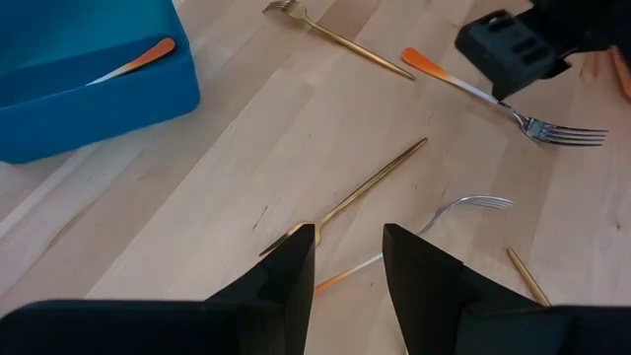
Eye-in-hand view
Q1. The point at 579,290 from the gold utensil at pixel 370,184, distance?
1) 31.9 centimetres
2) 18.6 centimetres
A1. 2

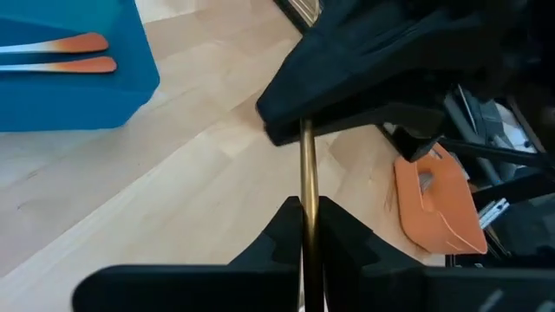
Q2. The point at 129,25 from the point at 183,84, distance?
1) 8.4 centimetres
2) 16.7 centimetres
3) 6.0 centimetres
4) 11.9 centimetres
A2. 1

